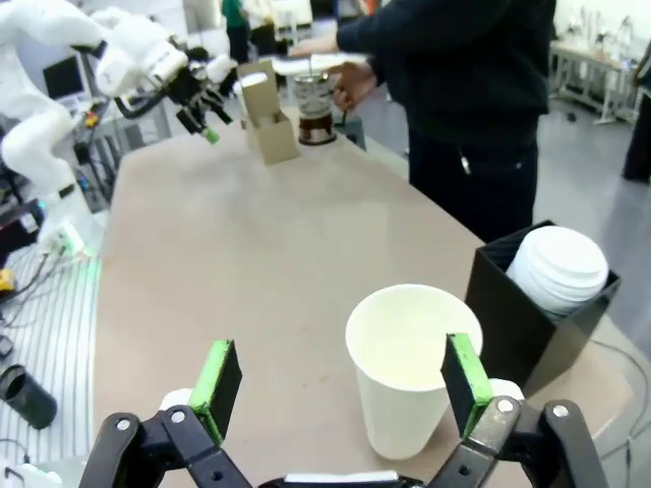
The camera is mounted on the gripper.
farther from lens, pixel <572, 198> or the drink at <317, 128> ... pixel <572, 198>
